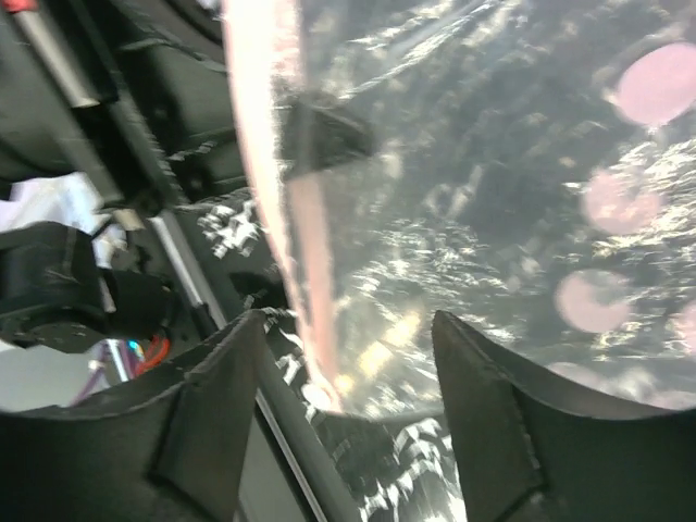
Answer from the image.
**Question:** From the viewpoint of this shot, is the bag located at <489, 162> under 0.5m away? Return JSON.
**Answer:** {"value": true}

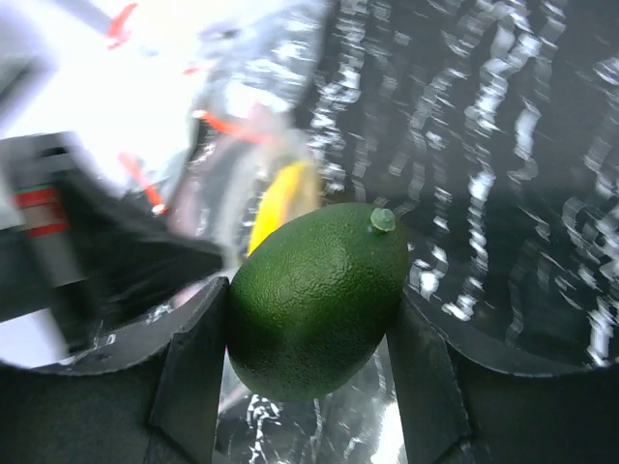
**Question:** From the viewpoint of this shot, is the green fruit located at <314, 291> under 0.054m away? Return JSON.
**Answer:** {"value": false}

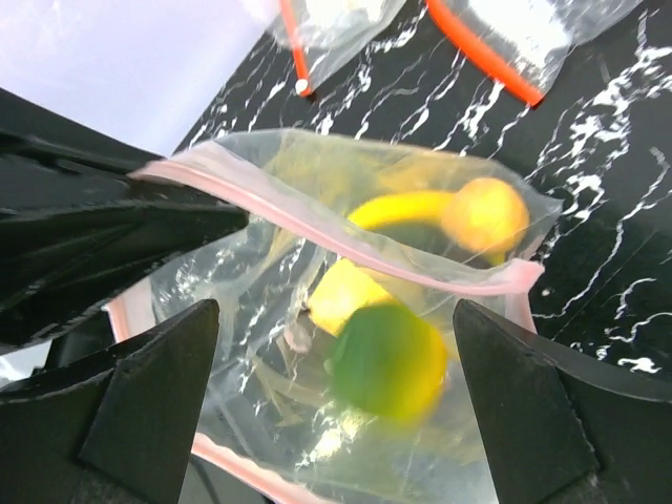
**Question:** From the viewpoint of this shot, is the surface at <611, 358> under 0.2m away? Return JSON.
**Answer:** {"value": false}

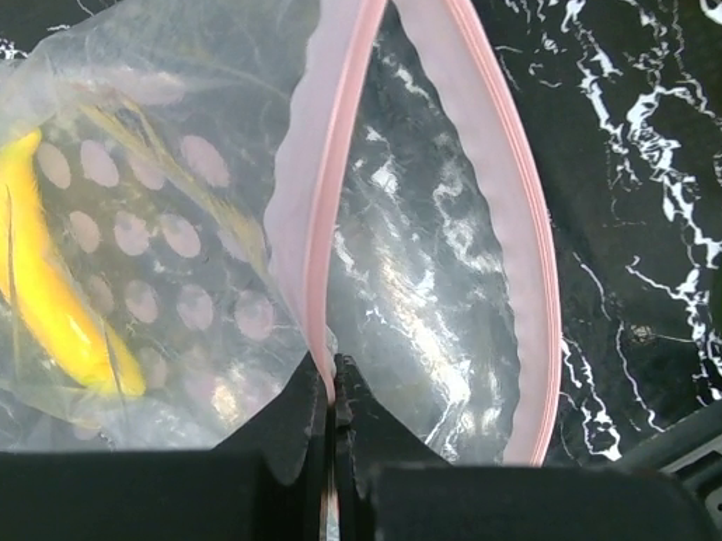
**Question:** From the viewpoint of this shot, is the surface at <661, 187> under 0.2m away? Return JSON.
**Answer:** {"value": false}

